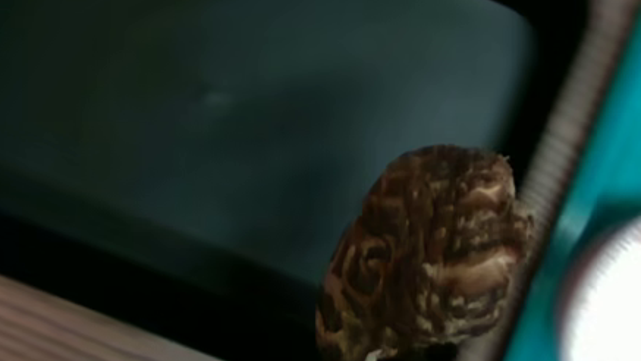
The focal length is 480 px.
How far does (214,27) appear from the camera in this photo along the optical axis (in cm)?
21.6

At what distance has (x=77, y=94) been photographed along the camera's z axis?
0.22 meters

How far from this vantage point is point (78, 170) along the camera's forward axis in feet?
0.73

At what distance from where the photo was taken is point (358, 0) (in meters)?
0.21

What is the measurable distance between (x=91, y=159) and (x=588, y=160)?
0.22 meters

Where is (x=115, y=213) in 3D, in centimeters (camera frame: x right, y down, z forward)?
(-9.1, 1.5, 22.2)

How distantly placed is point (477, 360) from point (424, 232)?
167 millimetres

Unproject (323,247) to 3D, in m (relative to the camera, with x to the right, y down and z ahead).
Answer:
(0.002, 0.030, 0.214)

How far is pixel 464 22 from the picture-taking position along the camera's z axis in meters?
0.21

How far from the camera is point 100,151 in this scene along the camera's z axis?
0.22 meters

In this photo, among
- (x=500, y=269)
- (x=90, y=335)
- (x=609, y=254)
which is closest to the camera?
(x=500, y=269)

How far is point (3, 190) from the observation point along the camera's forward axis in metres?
0.23

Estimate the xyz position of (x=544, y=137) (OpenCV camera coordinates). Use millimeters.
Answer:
(100, -19, 205)

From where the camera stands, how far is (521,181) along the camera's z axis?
20.4cm

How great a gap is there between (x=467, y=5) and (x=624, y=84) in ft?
0.25

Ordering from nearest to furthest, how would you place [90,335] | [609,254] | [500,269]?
[500,269]
[609,254]
[90,335]

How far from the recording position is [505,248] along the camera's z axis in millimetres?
69

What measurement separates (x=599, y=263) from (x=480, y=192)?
0.16 metres

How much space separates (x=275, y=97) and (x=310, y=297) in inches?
3.55

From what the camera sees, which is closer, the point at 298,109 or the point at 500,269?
the point at 500,269

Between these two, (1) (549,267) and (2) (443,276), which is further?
(1) (549,267)

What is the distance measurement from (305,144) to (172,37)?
7.5cm

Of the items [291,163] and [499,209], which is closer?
[499,209]
